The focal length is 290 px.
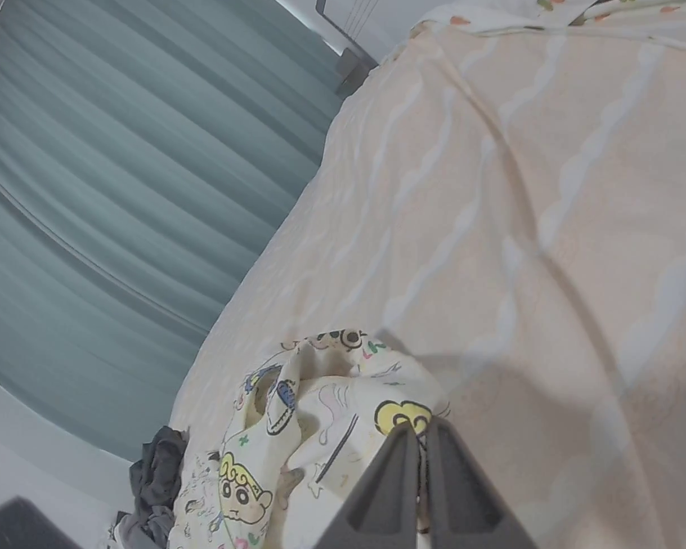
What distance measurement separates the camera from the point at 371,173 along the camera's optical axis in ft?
1.051

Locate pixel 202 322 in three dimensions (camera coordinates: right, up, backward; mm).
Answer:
(-870, -289, -1770)

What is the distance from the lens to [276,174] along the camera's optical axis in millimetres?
1522

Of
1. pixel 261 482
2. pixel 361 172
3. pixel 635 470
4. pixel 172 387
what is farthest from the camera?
pixel 172 387

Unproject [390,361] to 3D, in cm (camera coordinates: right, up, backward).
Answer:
(2.2, -4.3, -14.1)

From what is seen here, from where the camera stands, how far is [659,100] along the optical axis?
78 mm

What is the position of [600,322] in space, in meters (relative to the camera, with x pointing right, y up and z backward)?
(0.102, -0.021, -0.088)

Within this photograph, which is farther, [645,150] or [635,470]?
[645,150]

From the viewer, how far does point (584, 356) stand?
3.23 inches

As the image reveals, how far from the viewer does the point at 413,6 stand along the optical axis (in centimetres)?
54.5

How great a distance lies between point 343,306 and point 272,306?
0.964ft

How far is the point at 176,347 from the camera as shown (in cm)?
178.7

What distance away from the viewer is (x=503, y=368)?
12.0 cm

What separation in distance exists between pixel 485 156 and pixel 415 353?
0.141 meters

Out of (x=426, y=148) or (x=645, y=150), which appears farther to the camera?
(x=426, y=148)

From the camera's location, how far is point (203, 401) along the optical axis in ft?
2.387

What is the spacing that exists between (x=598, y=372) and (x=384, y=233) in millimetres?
213

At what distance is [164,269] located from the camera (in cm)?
160.5

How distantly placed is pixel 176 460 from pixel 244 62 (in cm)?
163.3

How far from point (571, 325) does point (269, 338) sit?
0.429m

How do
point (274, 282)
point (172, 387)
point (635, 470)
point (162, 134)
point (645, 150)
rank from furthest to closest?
point (172, 387) > point (162, 134) > point (274, 282) > point (645, 150) > point (635, 470)

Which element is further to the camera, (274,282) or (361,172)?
(274,282)

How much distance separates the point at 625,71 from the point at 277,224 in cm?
162.0
